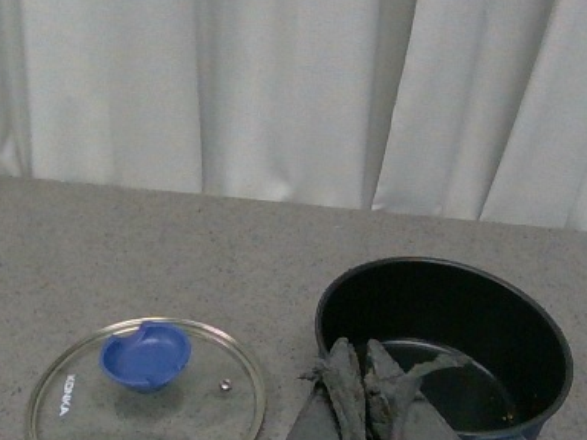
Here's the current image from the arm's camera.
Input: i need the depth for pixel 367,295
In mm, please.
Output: Approximately 476 millimetres.
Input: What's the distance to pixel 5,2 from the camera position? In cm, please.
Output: Approximately 63.3 centimetres.
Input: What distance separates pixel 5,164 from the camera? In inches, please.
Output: Approximately 28.6 inches.
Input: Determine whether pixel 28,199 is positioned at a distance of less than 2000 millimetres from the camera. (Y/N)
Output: Y.
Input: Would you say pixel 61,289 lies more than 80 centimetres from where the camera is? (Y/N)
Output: N.
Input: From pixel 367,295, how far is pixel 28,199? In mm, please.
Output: Approximately 423 millimetres.
